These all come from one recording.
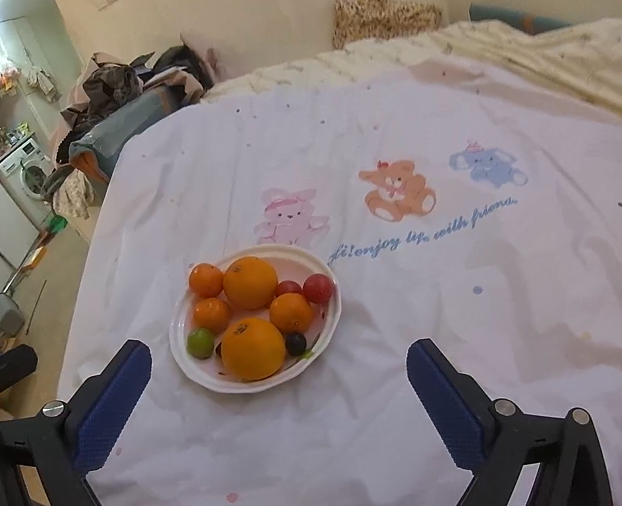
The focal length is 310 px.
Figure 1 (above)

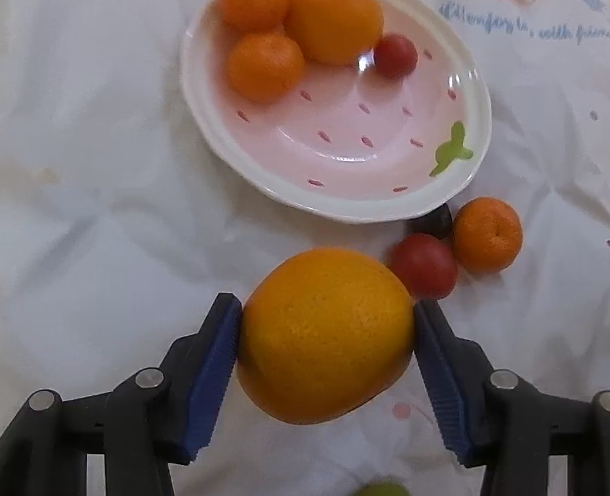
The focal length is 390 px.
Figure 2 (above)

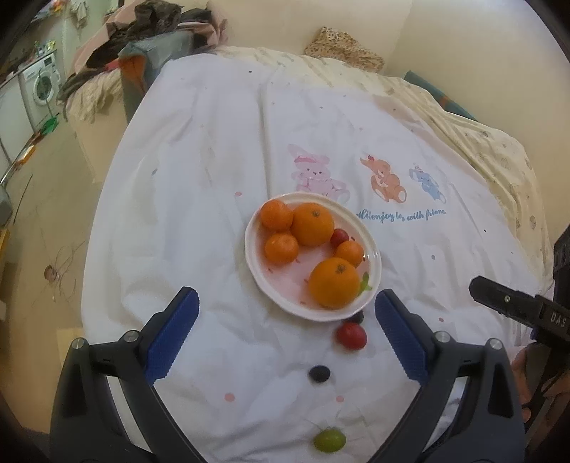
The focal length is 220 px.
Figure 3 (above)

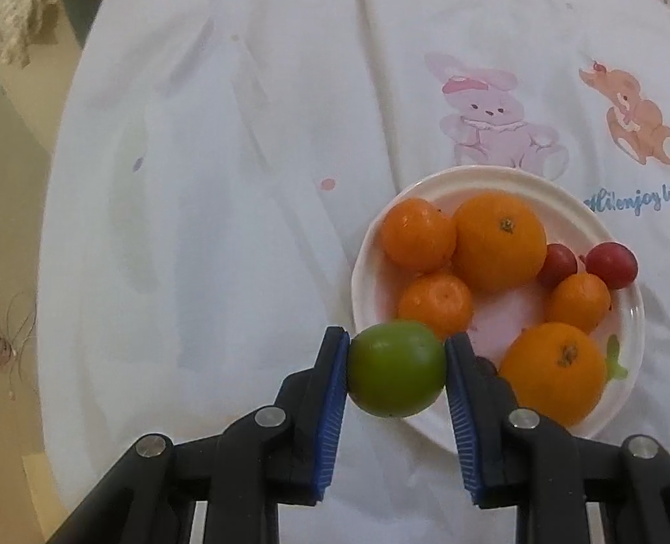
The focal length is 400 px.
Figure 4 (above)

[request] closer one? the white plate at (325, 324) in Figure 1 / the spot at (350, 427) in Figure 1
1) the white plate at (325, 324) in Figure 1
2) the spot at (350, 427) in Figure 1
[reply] 2
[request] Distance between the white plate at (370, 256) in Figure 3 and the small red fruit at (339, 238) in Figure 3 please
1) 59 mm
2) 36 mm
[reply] 1
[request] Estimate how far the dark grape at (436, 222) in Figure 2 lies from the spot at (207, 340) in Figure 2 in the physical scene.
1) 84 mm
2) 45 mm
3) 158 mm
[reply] 3
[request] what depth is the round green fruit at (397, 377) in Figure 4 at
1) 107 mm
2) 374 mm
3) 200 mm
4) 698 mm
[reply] 1
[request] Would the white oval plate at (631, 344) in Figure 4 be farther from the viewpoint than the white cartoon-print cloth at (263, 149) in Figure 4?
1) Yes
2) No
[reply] 2
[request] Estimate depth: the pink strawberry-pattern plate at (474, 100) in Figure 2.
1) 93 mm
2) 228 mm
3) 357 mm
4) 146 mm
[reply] 2
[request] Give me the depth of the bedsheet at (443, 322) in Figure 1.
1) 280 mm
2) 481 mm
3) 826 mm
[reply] 1
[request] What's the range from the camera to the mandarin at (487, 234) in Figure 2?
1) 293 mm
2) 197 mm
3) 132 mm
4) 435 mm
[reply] 2
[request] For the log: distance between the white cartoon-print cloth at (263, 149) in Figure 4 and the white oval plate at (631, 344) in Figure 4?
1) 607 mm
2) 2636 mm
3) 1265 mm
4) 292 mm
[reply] 4
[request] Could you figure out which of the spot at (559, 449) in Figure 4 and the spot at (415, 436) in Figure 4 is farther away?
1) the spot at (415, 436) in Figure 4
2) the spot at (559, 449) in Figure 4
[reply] 1
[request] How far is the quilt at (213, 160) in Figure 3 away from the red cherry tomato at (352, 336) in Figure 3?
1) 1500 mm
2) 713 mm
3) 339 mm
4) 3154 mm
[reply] 3
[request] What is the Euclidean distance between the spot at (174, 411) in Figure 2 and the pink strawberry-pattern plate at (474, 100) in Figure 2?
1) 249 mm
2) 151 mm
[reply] 1
